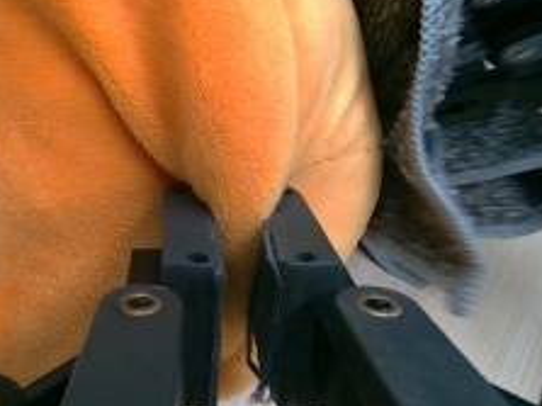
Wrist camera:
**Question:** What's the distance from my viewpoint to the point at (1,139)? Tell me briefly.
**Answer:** Relative to the camera, the point at (1,139) sits at a depth of 9 centimeters.

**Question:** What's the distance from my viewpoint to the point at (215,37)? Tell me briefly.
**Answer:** Relative to the camera, the point at (215,37) sits at a depth of 9 centimeters.

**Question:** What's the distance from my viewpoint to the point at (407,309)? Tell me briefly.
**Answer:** Relative to the camera, the point at (407,309) sits at a depth of 7 centimeters.

